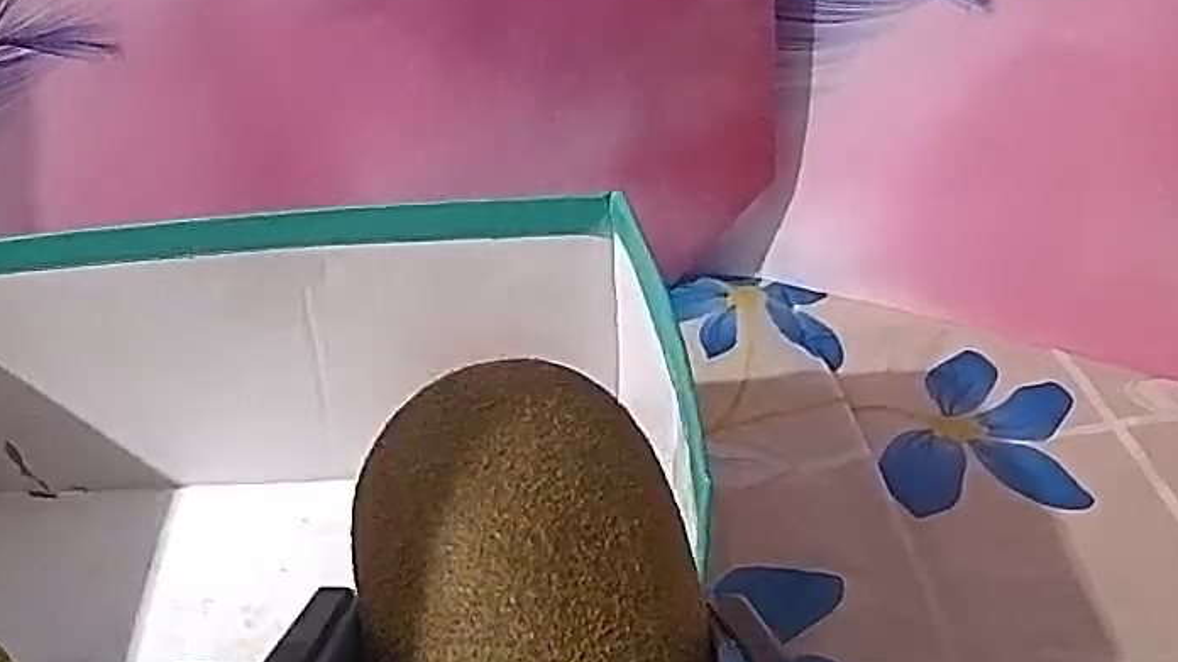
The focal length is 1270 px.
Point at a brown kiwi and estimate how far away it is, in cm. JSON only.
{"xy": [540, 654], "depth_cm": 11.8}
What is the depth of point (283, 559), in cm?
42.5
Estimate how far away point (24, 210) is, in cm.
50.2
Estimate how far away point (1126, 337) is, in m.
0.483
